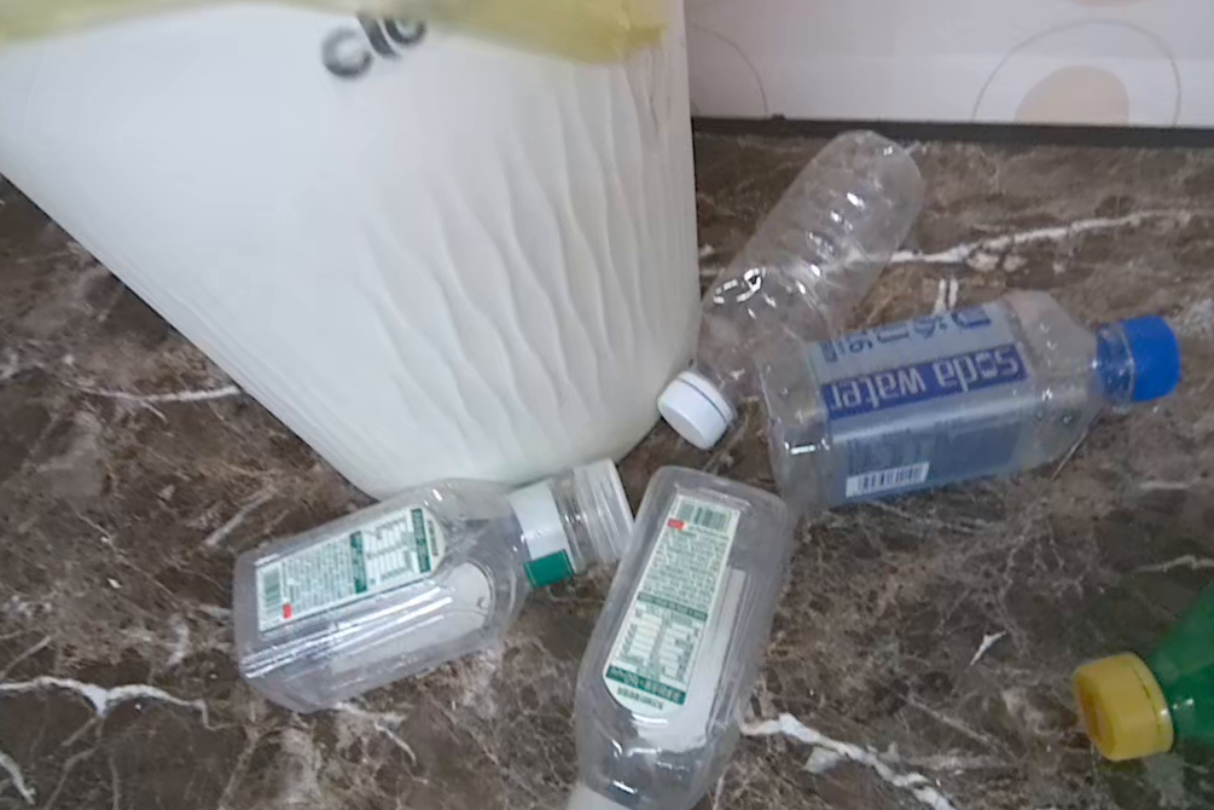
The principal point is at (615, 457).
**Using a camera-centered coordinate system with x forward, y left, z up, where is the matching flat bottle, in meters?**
[0.313, 0.098, -0.044]

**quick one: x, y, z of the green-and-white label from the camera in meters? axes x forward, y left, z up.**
[0.279, -0.016, -0.061]

